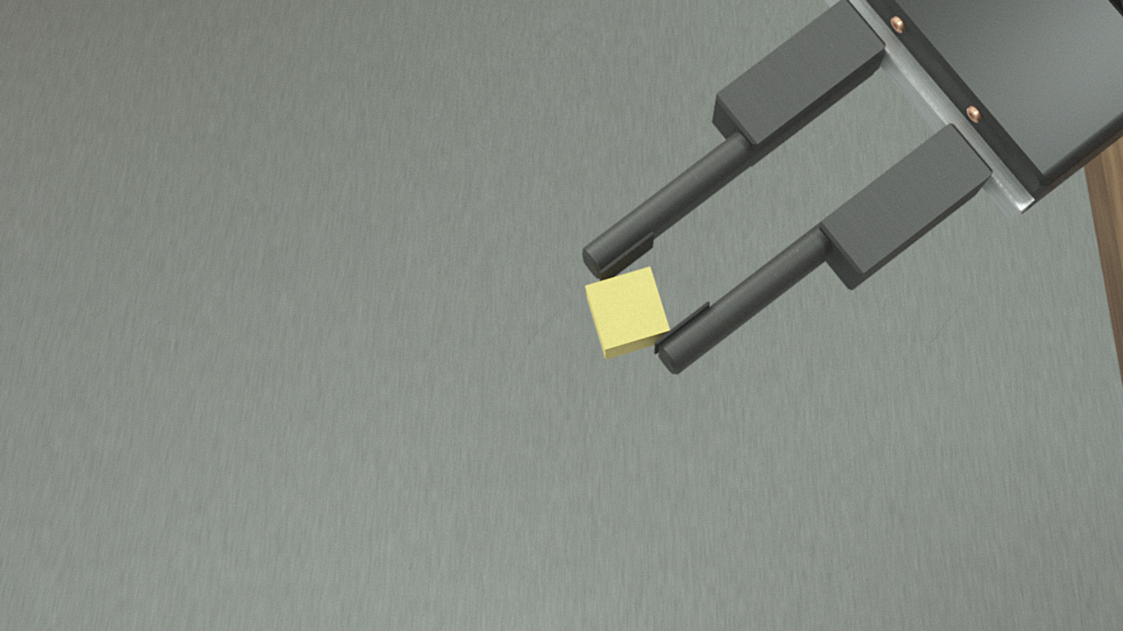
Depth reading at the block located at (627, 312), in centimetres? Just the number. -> 51
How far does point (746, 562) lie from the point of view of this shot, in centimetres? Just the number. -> 155
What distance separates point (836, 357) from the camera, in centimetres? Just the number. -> 166
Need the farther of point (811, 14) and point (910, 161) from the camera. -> point (811, 14)
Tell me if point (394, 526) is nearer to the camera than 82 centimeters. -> No
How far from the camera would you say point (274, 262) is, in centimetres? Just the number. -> 177
